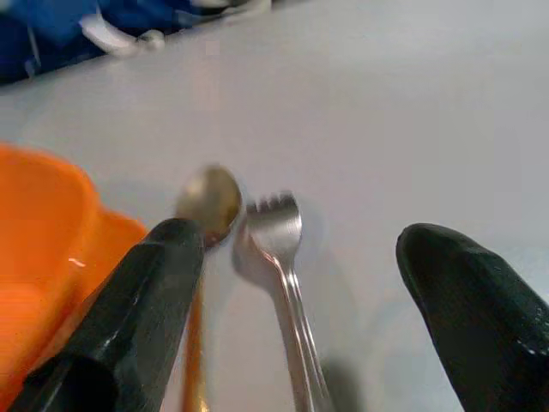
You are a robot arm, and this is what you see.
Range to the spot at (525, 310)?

about 6.2 cm

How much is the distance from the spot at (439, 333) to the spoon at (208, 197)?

about 15.5 cm

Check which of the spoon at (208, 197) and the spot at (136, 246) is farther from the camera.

the spoon at (208, 197)

